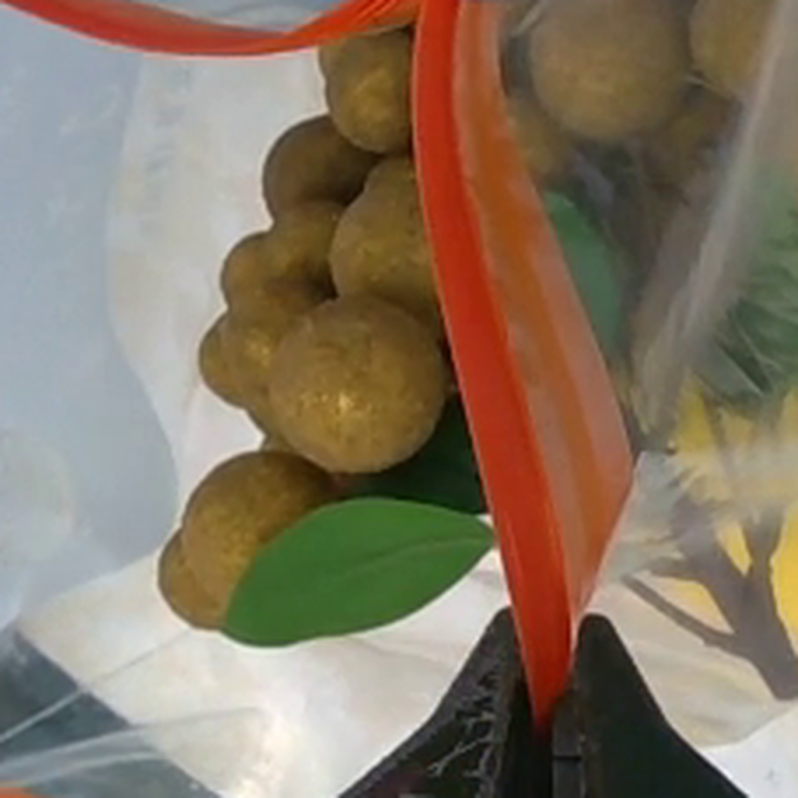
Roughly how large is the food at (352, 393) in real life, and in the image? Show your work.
Actual size ~ 2.8 cm
Endpoints: (318, 464), (397, 304)
Apparent size = sqrt((397 - 318)**2 + (464 - 304)**2) = 178 px
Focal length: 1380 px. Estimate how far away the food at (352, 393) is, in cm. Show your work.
Distance from the camera = focal length * actual size / apparent size = 1380 * 2.8 / 178 = 21.7 cm
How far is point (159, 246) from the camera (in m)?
0.43
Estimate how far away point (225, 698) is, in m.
0.46
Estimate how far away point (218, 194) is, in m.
0.42
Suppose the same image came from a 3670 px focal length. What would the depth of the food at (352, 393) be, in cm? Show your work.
Distance from the camera = focal length * actual size / apparent size = 3670 * 2.8 / 178 = 57.7 cm
